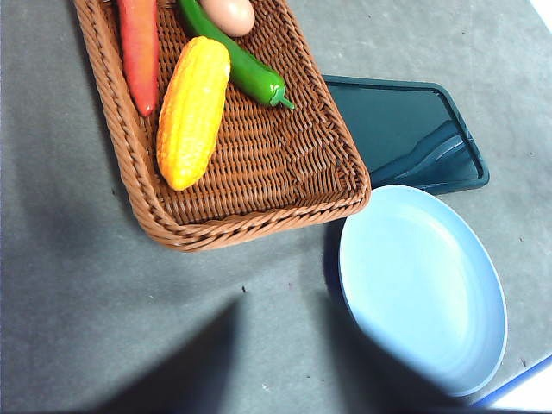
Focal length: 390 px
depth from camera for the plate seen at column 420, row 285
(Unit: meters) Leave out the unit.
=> 0.398
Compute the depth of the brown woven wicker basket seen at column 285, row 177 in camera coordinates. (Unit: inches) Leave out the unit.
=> 14.5
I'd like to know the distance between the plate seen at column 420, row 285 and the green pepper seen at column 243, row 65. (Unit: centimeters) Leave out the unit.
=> 27.8
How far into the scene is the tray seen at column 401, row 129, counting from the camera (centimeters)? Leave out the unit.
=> 49.3
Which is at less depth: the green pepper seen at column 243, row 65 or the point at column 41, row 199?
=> point at column 41, row 199
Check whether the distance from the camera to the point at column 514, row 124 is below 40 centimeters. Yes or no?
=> No.
